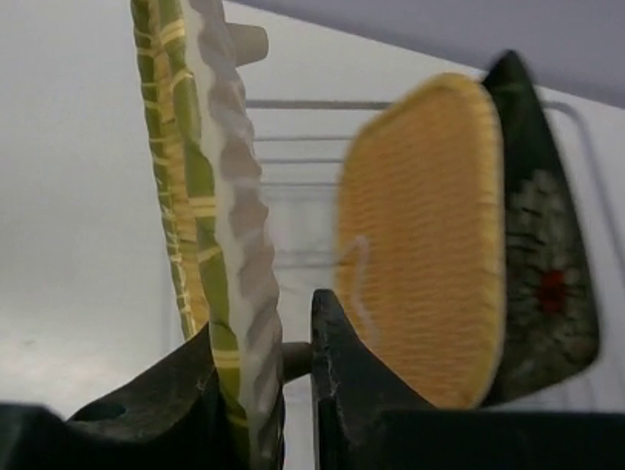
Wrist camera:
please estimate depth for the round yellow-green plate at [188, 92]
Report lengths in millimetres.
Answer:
Approximately 93 millimetres.
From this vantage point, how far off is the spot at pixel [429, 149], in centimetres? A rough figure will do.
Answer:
Depth: 38 centimetres.
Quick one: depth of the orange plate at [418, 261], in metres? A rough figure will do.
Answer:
0.38 metres, roughly.
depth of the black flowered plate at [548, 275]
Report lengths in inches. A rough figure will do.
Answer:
Around 14 inches.
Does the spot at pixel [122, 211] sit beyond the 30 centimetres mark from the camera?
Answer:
yes
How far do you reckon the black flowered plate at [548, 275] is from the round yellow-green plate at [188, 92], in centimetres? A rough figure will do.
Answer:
Around 30 centimetres, point to point.
